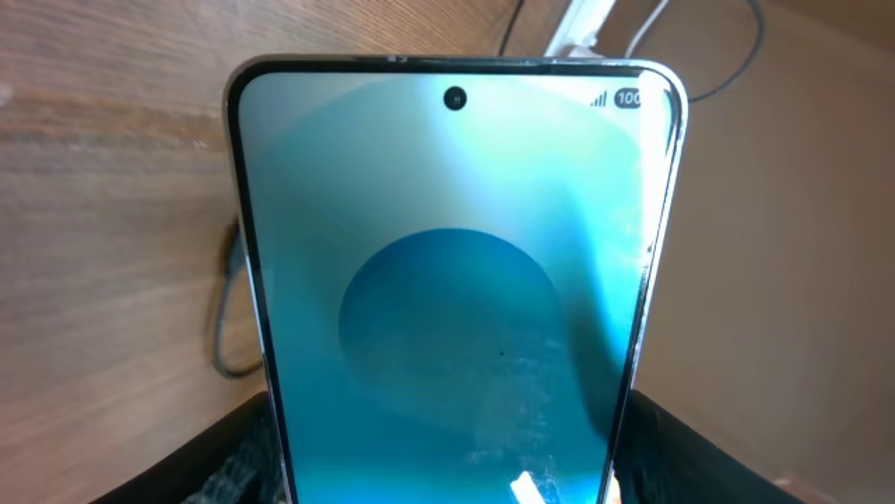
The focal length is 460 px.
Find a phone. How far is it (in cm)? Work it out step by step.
Position in the image: (455, 181)
Edges: (252, 280), (653, 280)
Apparent size = 653 - 252 = 401 px
Actual size ≈ 6.9 cm
Depth = focal length · actual size / apparent size = 460 · 6.9 / 401 = 7.9 cm
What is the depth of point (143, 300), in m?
0.21
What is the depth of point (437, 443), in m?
0.09
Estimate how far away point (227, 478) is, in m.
0.07
